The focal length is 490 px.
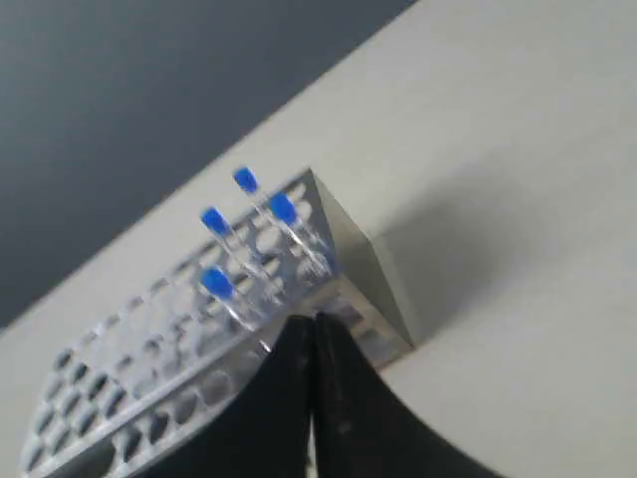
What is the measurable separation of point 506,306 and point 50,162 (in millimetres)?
970

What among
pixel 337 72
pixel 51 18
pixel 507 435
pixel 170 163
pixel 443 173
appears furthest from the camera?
pixel 170 163

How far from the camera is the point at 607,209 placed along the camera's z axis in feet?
0.949

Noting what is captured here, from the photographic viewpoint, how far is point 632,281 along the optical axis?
0.256 m

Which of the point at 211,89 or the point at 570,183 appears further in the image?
the point at 211,89

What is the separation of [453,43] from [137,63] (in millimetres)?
614

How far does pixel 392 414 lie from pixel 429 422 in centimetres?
21.7

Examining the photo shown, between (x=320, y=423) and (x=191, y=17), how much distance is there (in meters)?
0.884

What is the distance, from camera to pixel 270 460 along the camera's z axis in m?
0.062

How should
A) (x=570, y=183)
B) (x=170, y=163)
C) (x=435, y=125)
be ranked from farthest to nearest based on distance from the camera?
(x=170, y=163) → (x=435, y=125) → (x=570, y=183)

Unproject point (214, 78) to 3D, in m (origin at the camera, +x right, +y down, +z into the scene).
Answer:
(-0.194, -0.266, 0.928)

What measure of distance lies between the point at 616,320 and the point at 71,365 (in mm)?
372

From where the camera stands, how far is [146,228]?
0.661 m

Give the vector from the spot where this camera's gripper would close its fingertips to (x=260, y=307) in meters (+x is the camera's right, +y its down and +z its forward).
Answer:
(-0.032, 0.019, 0.162)

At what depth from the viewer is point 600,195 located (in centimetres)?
29.8

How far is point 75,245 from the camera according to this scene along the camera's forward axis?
1.136 meters

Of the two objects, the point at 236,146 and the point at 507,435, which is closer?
the point at 507,435

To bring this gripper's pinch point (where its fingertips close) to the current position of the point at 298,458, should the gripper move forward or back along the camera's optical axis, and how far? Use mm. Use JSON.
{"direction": "back", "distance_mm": 57}

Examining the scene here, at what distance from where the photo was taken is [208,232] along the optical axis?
55.3 centimetres

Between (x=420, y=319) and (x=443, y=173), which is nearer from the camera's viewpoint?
(x=420, y=319)

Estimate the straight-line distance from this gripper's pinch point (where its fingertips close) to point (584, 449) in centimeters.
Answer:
17.3

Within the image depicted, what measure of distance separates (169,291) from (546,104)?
12.55 inches

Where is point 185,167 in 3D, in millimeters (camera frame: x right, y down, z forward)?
(-279, -109, 1041)

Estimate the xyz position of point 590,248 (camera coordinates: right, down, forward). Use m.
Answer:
(0.155, 0.017, 0.280)

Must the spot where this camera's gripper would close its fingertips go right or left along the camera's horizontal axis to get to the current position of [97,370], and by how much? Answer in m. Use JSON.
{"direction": "left", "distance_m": 0.160}

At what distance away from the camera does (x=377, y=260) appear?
0.366 m

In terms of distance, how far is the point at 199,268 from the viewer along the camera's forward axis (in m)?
0.375
